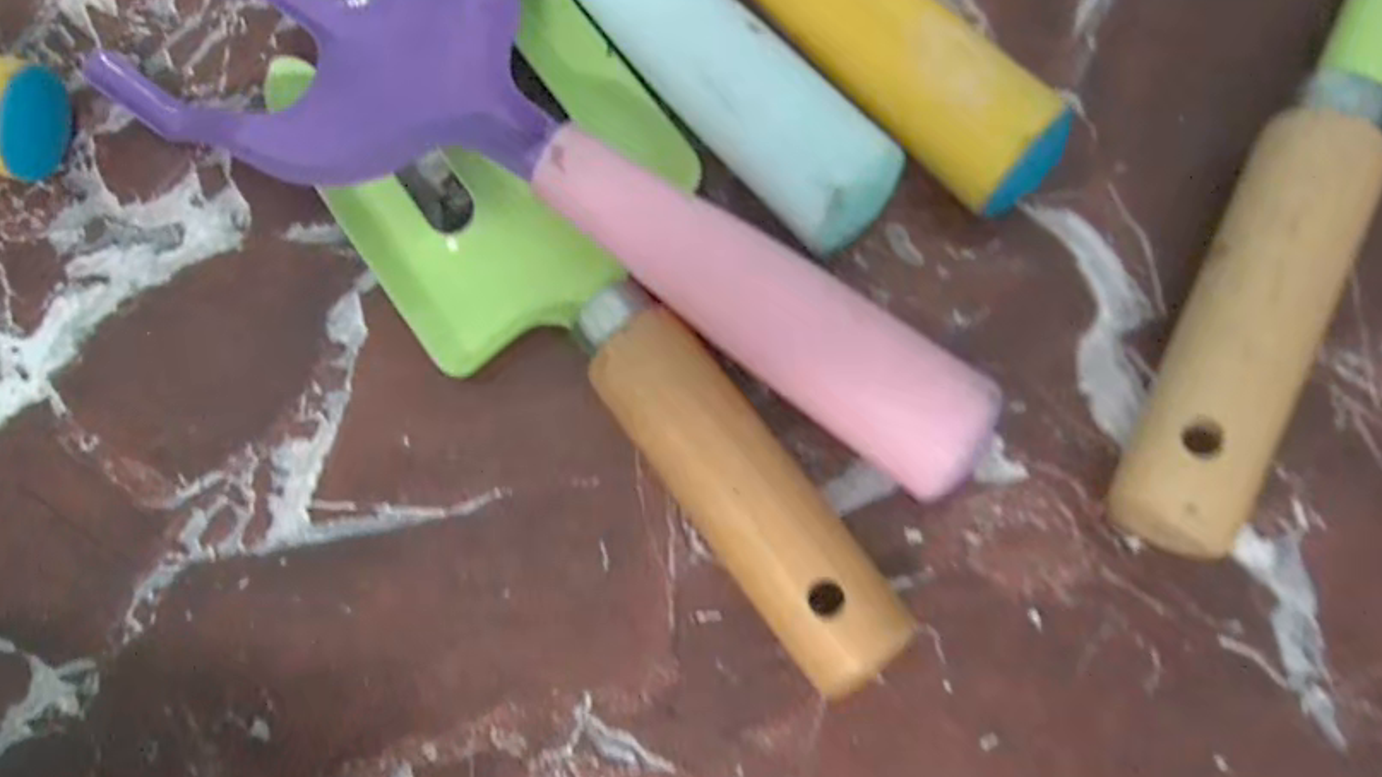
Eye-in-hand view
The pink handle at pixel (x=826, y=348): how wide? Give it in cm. Around 2.3 cm
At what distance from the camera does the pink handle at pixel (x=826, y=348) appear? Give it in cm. Around 22.4 cm
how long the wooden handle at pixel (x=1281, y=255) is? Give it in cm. Around 8.3 cm
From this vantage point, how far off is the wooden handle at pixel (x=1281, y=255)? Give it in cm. Around 21.4 cm
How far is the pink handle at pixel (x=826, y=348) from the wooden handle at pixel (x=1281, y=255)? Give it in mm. Around 84 mm
